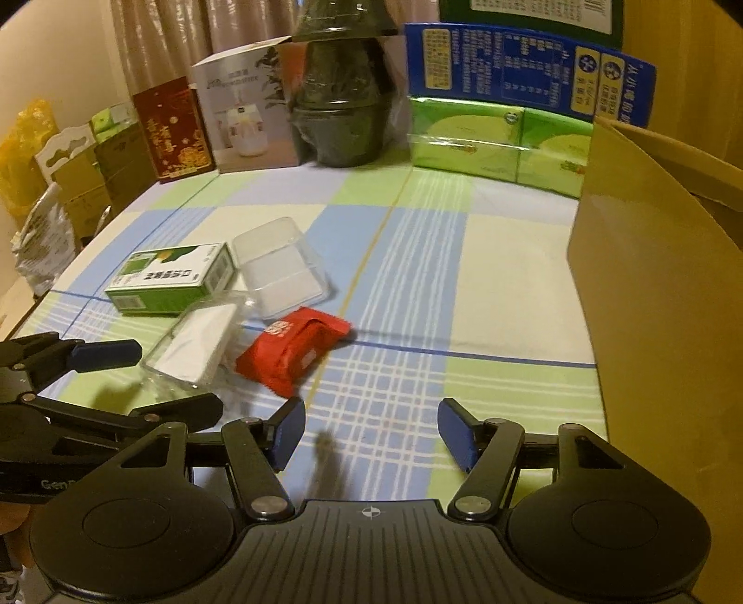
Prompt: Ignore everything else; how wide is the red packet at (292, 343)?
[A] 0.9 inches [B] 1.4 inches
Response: [B]

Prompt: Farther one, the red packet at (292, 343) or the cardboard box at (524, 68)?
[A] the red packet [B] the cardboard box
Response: [B]

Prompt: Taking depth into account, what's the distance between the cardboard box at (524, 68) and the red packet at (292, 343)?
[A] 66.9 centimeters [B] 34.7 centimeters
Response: [B]

